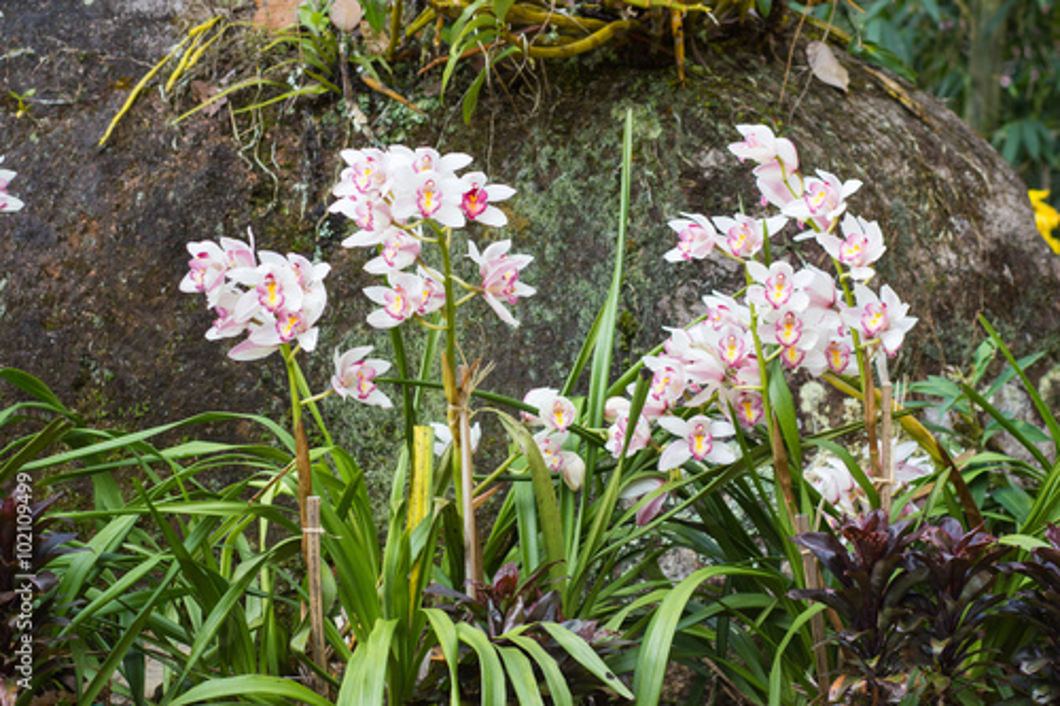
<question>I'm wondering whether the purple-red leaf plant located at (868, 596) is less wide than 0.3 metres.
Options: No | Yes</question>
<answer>Yes</answer>
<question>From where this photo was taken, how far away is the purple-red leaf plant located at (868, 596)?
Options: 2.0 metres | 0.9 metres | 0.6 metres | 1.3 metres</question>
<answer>1.3 metres</answer>
